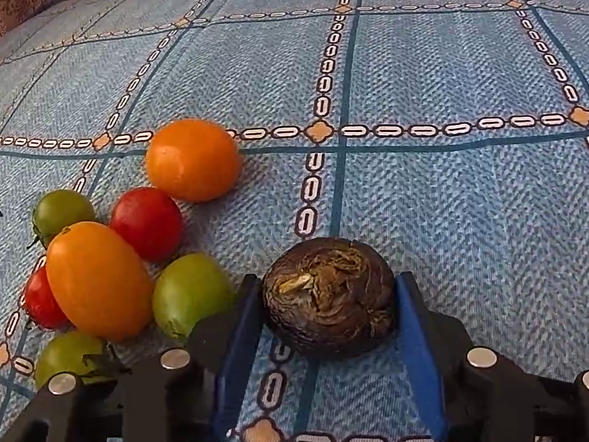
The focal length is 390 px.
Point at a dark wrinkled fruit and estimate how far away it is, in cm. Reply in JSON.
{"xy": [326, 291], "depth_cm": 10.4}
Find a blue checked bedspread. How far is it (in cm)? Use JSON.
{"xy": [524, 132], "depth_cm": 16.1}
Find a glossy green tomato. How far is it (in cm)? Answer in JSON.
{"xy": [61, 207], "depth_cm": 14.0}
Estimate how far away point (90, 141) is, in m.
0.200
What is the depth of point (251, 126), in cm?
18.8
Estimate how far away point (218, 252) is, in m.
0.145
